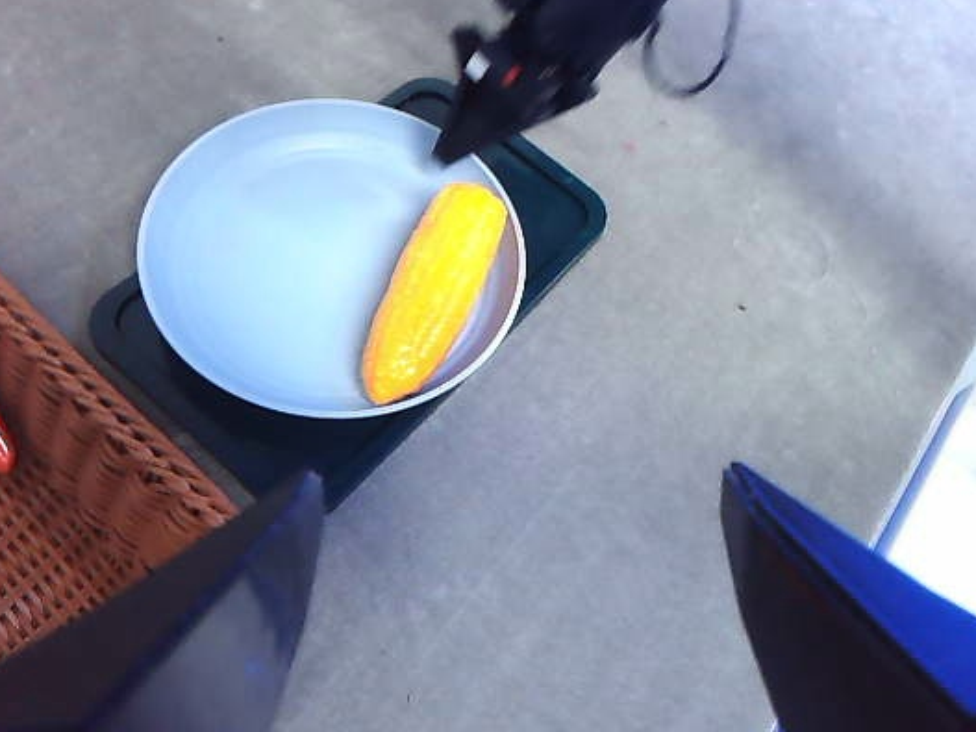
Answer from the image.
For the fingers to line up with the basket at column 26, row 547, the hand should shift 22 cm to the left.
To be in line with the corn at column 434, row 288, the fingertips should slide 5 cm to the left.
Relative to the camera, the corn at column 434, row 288 sits at a depth of 45 cm.
Distance from the claw tips to the plate at column 278, row 223 is estimated at 40 cm.
The basket at column 26, row 547 sits 37 cm from the camera.
